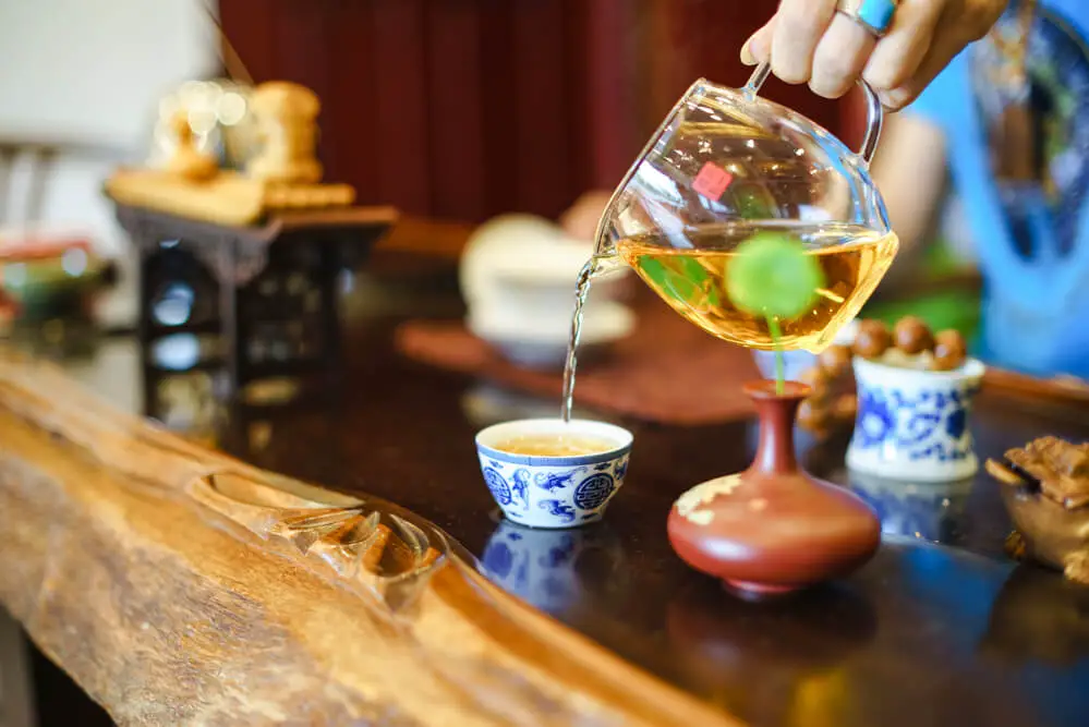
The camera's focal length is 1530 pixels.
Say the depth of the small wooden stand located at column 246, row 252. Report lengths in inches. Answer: About 37.6 inches.
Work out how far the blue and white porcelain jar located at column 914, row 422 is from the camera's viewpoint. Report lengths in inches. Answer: About 28.6 inches.
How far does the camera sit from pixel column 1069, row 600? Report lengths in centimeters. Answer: About 58.6 centimeters.
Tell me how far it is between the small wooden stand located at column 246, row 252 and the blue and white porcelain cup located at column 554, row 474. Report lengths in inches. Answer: About 15.1 inches.
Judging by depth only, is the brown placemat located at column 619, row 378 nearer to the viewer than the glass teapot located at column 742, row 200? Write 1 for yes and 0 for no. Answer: 0
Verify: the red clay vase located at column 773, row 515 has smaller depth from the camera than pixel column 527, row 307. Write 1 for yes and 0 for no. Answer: 1
